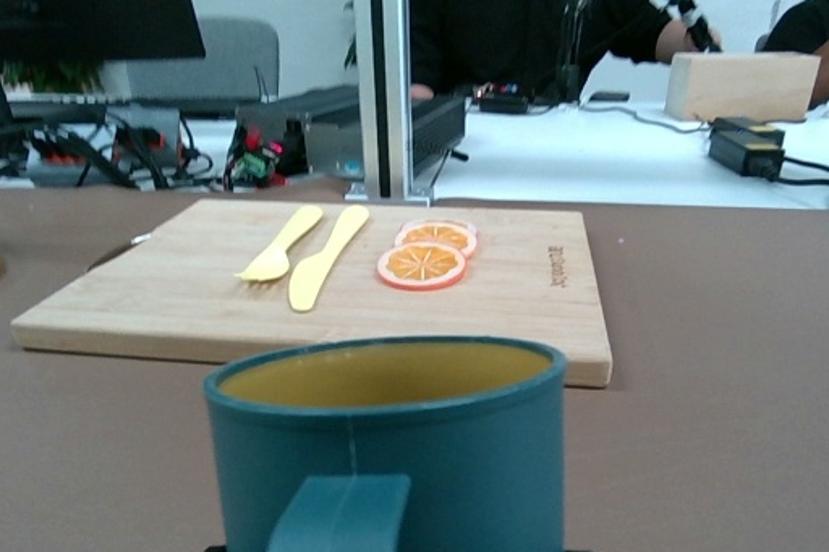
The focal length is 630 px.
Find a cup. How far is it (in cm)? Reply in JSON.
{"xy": [391, 470], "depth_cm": 10.8}
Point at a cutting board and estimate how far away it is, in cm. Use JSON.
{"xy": [170, 300], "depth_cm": 37.3}
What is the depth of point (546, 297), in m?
0.37
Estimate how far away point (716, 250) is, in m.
0.48
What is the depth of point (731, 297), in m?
0.41
